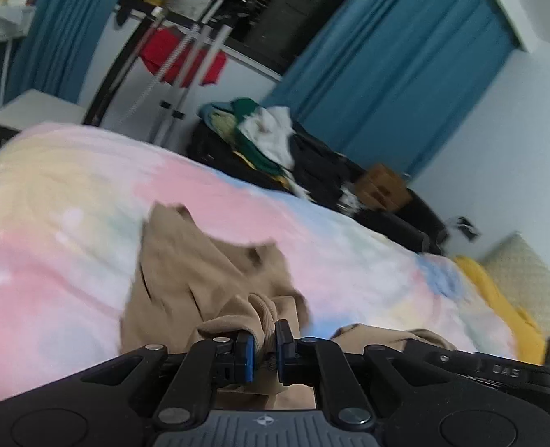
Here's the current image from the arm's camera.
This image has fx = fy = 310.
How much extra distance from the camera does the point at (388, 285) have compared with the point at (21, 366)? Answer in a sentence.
Seen from the camera, the point at (388, 285) lies further off than the point at (21, 366) by about 25.1 inches.

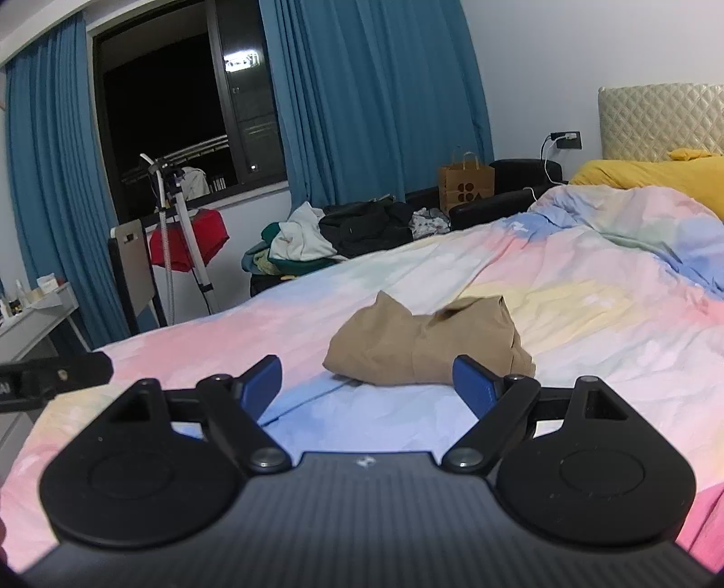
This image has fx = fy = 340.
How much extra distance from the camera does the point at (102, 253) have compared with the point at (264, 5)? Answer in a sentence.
Seen from the camera, the point at (102, 253) lies further off than the point at (264, 5) by about 9.3 inches.

